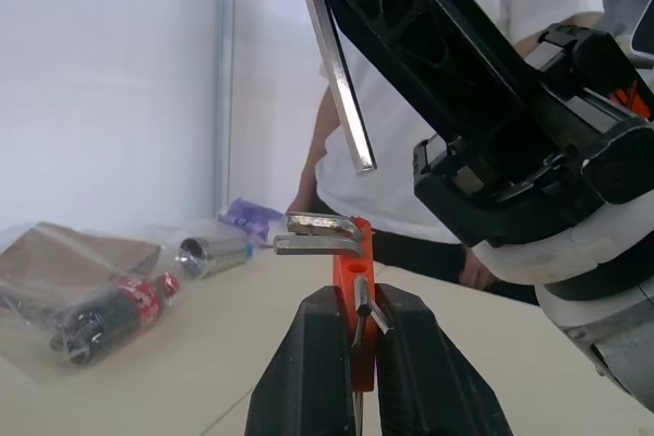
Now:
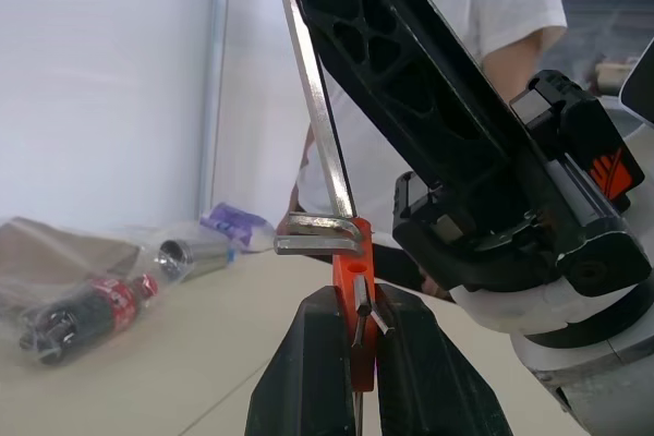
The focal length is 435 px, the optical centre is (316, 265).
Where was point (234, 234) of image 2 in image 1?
[252, 230]
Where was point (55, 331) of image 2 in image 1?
[83, 332]
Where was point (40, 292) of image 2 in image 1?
[67, 294]
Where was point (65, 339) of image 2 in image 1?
[94, 339]
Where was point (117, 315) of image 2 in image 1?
[142, 314]
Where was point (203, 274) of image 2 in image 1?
[223, 270]
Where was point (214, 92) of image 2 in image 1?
[225, 88]
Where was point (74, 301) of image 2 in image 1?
[100, 301]
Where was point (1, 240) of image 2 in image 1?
[27, 245]
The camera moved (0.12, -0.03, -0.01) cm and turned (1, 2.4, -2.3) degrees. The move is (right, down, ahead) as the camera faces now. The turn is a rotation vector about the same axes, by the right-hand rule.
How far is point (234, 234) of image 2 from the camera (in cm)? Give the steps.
Match in image 1: (252, 230)
Lens distortion: small
With the camera's turn undone = (252, 230) rotated by (-1, -2.4, 2.3) degrees = (235, 234)
Parallax in x = 235 - 234 = 1 px, too small to triangulate
Depth by eye ~ 75.9 cm
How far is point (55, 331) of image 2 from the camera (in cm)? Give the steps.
Match in image 1: (83, 332)
Lens distortion: small
With the camera's turn undone = (83, 332) rotated by (-1, -2.4, 2.3) degrees = (56, 331)
Parallax in x = 56 - 55 = 1 px, too small to triangulate
Depth by eye ~ 39.9 cm
